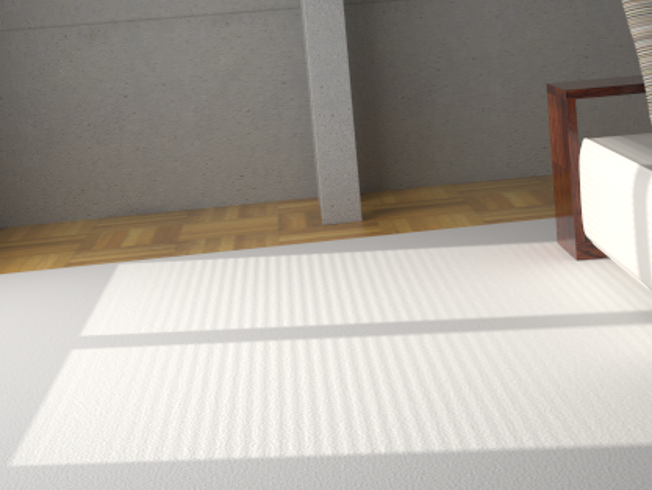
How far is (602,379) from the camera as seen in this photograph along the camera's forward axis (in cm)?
409

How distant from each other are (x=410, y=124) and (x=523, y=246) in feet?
6.70

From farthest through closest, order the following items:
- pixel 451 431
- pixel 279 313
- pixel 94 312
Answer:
pixel 94 312 > pixel 279 313 > pixel 451 431

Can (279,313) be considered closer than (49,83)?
Yes

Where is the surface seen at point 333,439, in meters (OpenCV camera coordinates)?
(0.03, 0.53, 3.84)

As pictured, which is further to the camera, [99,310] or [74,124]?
[74,124]

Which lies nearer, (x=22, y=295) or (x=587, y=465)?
(x=587, y=465)

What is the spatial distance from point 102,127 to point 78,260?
1.34 m

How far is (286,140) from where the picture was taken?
26.1ft

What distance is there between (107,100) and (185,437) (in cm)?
420

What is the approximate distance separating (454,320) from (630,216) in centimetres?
73

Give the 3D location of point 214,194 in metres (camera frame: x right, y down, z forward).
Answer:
(-0.63, -0.29, 8.02)

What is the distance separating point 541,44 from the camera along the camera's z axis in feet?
26.0

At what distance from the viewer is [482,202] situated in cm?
733

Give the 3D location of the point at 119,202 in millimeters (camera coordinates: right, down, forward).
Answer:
(-1153, -246, 8000)

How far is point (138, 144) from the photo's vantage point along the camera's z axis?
26.1 feet

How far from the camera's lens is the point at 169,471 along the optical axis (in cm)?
373

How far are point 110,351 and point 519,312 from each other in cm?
145

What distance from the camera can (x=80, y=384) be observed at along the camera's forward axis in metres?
4.65

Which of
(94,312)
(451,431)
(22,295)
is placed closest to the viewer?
(451,431)

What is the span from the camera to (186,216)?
7.78 meters

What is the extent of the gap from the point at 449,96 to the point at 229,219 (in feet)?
4.86

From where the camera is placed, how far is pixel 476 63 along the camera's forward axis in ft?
26.0
